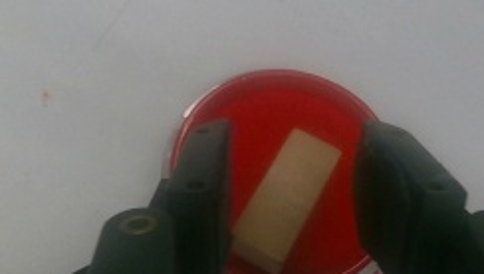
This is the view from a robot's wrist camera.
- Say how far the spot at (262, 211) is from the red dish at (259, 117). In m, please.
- 0.038 metres
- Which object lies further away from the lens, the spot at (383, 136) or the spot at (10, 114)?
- the spot at (10, 114)
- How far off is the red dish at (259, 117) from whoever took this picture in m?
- 0.147 metres
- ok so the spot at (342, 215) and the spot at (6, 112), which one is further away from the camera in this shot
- the spot at (6, 112)
